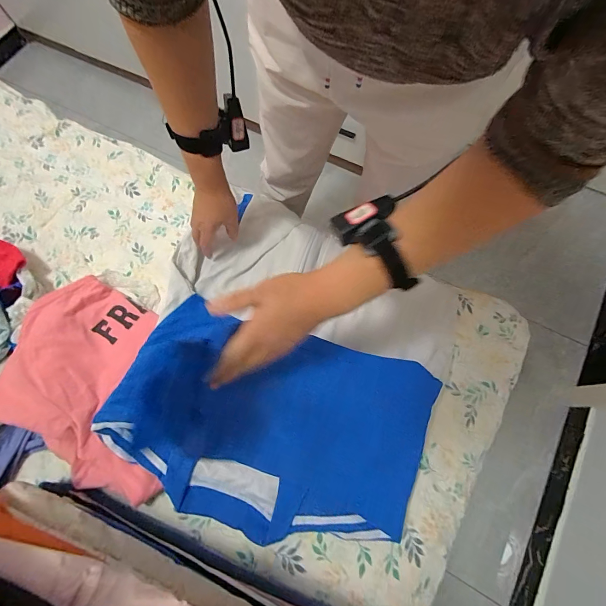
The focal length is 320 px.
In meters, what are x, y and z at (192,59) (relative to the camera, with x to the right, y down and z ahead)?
(-0.126, -0.278, 0.367)

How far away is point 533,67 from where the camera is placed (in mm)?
234

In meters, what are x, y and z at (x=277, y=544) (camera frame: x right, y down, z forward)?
(-0.037, 0.355, 0.473)

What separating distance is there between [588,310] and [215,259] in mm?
1287

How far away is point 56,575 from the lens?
31.5 cm

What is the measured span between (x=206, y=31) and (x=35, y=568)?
58.7 centimetres

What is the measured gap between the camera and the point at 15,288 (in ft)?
1.916

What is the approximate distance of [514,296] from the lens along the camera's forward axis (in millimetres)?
1253

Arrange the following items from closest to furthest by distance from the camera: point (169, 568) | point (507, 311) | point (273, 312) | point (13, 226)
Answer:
point (273, 312) → point (169, 568) → point (507, 311) → point (13, 226)

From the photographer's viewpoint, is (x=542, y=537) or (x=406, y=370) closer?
(x=406, y=370)

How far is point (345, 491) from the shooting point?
0.476 metres

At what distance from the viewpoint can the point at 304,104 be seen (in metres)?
0.535

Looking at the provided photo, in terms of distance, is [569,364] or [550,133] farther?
[569,364]

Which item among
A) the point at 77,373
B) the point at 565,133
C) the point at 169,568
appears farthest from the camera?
the point at 77,373

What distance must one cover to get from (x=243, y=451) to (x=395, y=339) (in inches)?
12.27

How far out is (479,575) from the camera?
87.0 centimetres

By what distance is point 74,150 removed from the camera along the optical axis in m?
0.755

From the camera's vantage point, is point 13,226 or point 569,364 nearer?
point 13,226

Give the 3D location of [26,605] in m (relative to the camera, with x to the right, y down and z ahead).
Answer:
(-0.246, 0.269, 0.286)

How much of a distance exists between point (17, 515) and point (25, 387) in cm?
19.0

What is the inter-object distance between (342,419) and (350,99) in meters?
0.496

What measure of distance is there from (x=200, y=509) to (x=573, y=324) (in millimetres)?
1292

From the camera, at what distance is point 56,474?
52.6 cm
